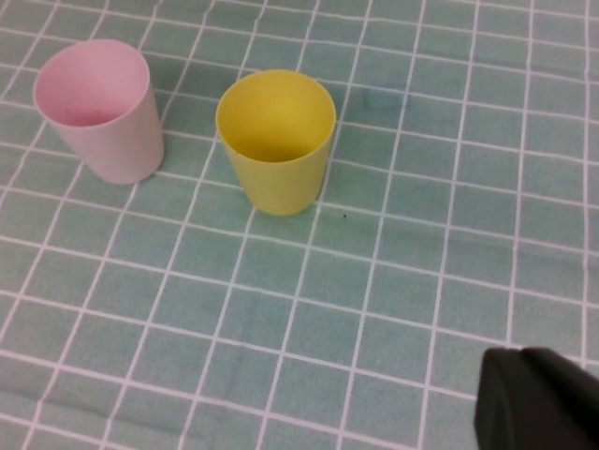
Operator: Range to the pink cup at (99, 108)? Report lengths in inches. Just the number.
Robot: 17.3
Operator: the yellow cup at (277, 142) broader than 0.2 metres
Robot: No.
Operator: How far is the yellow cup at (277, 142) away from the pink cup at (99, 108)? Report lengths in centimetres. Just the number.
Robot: 13.9
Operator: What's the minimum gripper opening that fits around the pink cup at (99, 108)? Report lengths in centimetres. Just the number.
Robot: 7.4
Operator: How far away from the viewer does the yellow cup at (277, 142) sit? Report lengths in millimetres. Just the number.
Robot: 436
